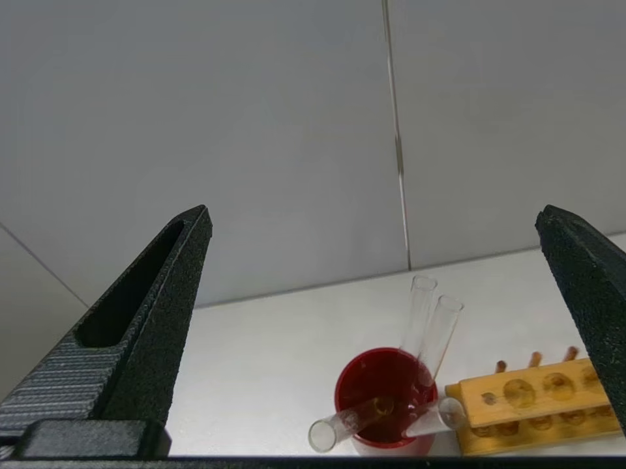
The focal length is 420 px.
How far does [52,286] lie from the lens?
0.52m

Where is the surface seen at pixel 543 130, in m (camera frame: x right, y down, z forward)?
(0.218, -0.098, 0.381)

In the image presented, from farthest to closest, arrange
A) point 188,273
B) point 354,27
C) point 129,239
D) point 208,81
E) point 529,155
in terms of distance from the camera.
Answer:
1. point 129,239
2. point 529,155
3. point 208,81
4. point 354,27
5. point 188,273

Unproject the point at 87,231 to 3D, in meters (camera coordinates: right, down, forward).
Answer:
(-0.238, -0.003, 0.461)

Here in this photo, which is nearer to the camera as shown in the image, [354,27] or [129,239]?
[354,27]

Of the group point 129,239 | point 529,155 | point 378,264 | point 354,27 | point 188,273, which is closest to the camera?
point 188,273

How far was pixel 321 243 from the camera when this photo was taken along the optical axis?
486 millimetres

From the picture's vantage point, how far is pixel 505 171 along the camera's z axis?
1.364ft

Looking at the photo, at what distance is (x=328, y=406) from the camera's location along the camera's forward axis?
435mm

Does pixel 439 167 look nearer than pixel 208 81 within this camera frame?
No

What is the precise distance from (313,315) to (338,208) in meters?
0.15

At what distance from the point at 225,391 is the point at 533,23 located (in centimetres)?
46.2

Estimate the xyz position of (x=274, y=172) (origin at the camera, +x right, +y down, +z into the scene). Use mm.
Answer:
(-36, -60, 410)

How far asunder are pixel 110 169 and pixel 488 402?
386 mm

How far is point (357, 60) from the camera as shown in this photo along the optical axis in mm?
331

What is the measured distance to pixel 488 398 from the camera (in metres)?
0.32

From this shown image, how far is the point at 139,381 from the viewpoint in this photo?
8.1 centimetres

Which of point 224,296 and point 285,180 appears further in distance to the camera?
point 224,296

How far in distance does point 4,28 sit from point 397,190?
1.133ft

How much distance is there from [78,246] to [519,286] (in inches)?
19.78

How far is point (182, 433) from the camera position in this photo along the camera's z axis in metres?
0.45

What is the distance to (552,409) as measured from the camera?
0.991 feet

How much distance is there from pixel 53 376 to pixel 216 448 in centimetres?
41.1
